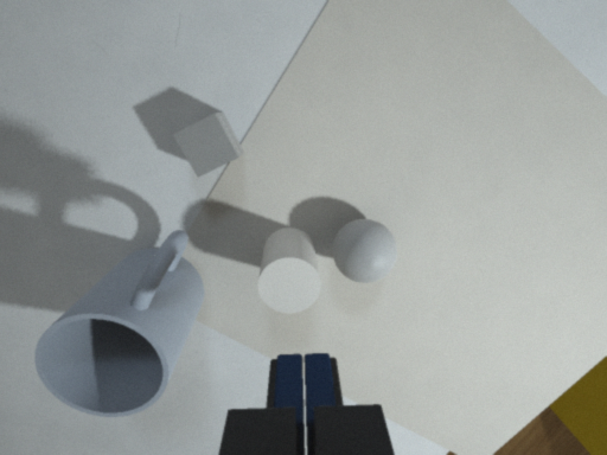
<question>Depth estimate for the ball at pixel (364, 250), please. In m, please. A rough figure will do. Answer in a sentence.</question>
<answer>That's 0.21 m.</answer>
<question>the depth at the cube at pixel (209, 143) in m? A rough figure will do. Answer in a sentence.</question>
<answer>It's about 0.19 m away.</answer>
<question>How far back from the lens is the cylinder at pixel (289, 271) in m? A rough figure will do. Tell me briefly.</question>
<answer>Estimated at 0.20 m.</answer>
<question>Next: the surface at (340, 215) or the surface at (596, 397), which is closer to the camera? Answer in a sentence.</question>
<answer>The surface at (340, 215) sits closer.</answer>
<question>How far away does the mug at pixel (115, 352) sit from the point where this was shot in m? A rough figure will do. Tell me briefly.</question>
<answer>Close to 0.23 m.</answer>
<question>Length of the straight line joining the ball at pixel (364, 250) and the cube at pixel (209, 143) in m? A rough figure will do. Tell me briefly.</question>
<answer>Approximately 0.11 m.</answer>
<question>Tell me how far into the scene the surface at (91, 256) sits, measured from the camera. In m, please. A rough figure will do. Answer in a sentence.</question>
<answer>The depth is 0.24 m.</answer>
